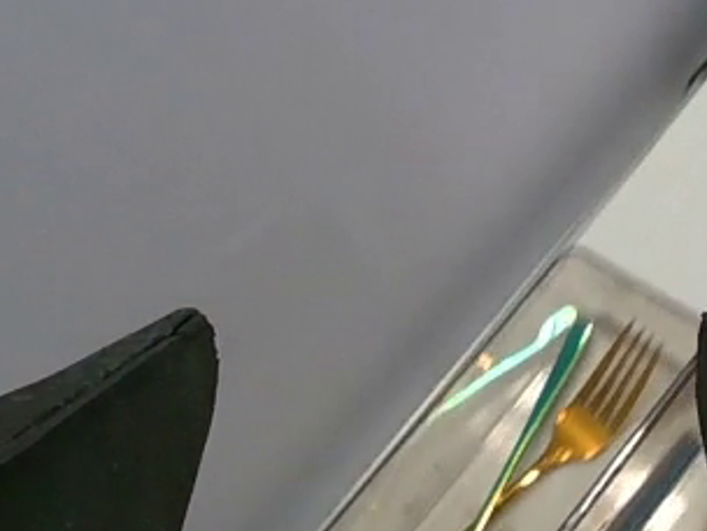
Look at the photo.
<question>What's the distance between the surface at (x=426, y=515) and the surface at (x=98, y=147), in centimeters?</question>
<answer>I get 22.6 cm.</answer>
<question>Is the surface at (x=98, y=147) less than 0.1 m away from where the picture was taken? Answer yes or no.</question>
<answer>No.</answer>
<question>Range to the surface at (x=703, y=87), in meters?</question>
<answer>Approximately 0.484 m.</answer>
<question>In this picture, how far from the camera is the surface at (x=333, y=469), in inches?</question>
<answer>The surface at (x=333, y=469) sits about 18.0 in away.</answer>
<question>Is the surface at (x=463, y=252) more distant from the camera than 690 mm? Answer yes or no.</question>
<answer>No.</answer>
